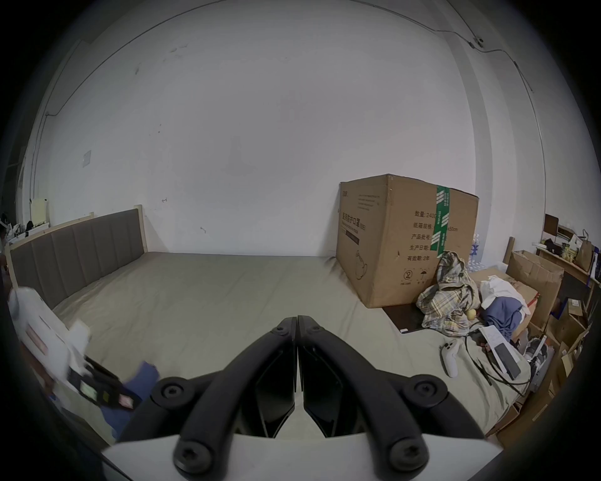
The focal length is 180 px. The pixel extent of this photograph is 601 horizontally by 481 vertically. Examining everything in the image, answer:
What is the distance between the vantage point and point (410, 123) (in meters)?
0.943

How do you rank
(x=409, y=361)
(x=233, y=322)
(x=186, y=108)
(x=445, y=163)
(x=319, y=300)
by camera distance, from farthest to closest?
(x=445, y=163)
(x=186, y=108)
(x=319, y=300)
(x=233, y=322)
(x=409, y=361)

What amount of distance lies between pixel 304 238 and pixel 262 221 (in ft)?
0.959

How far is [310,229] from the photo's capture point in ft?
3.762

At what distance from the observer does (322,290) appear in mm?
771

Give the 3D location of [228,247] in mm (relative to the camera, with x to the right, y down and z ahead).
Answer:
(-496, 44, 1162)

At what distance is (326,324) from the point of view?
54.5 cm

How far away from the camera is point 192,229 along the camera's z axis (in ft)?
3.679

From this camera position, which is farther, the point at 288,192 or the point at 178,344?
the point at 288,192

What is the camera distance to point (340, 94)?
90.1 centimetres

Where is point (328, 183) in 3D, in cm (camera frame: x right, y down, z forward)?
(17.4, -36.1, 107.0)

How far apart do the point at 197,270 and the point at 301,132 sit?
1028mm

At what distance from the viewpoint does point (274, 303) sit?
654mm

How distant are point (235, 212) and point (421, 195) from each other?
1030 millimetres

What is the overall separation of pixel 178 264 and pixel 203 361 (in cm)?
77.6

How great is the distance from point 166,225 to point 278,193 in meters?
0.898

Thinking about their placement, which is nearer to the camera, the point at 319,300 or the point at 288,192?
the point at 319,300

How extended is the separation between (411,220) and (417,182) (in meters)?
0.140

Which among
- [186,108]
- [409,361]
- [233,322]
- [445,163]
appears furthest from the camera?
[445,163]

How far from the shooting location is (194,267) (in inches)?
35.70

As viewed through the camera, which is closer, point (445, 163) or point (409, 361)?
point (409, 361)

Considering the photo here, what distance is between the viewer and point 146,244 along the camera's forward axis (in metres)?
1.126

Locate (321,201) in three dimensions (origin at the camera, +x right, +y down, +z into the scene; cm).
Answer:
(12.8, -25.1, 110.0)
